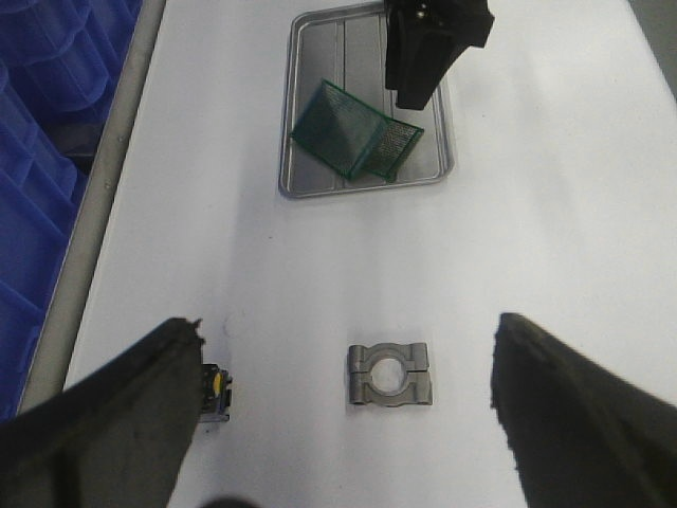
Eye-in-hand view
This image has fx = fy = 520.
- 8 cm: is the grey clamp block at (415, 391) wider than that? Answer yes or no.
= no
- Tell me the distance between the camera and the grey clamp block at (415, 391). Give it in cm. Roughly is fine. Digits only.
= 33
